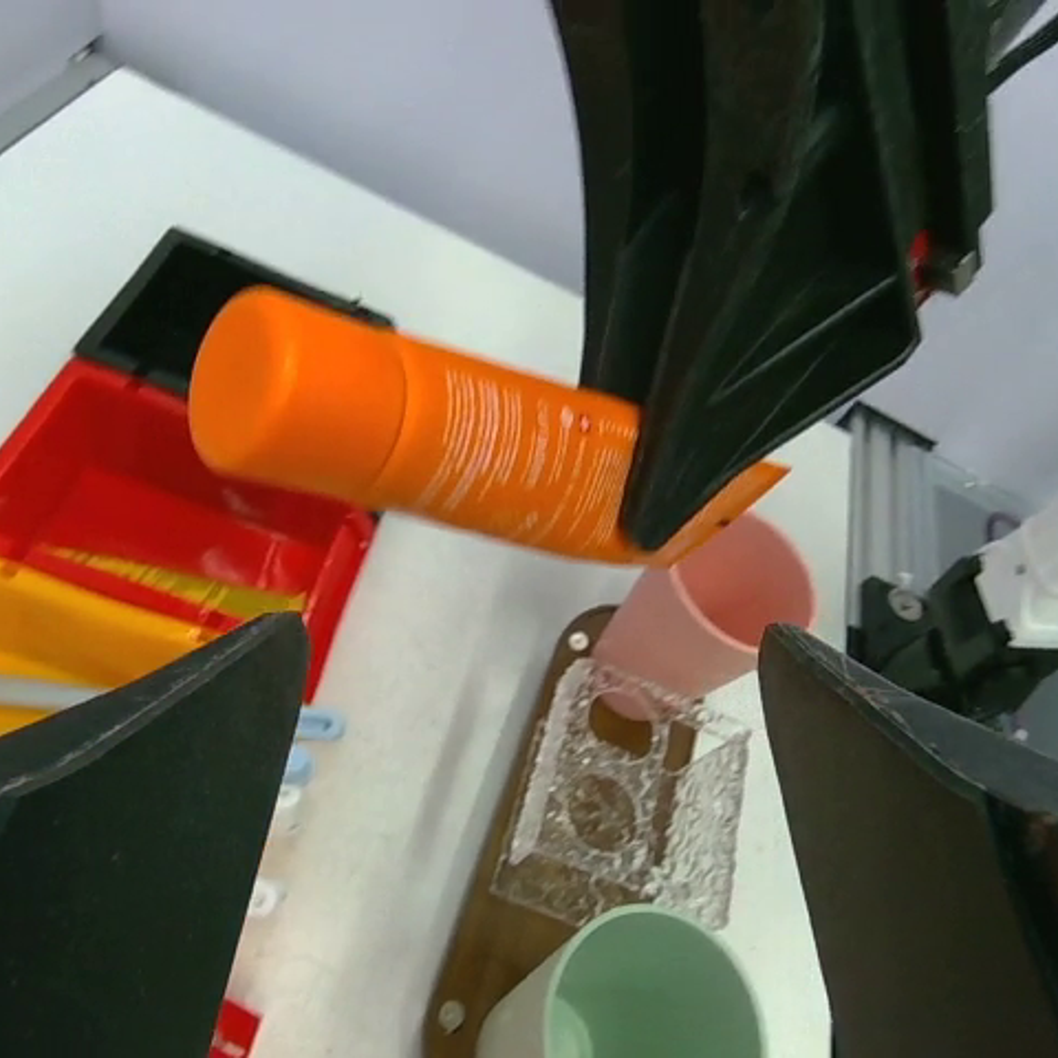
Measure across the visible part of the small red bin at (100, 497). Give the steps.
Physical span ≈ 18.0 cm
Edges: (5, 443), (348, 589)
Apparent span = √((348 − 5)² + (589 − 443)²) = 373 px
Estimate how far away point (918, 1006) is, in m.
0.083
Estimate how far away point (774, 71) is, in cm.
14.0
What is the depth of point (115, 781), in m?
0.088
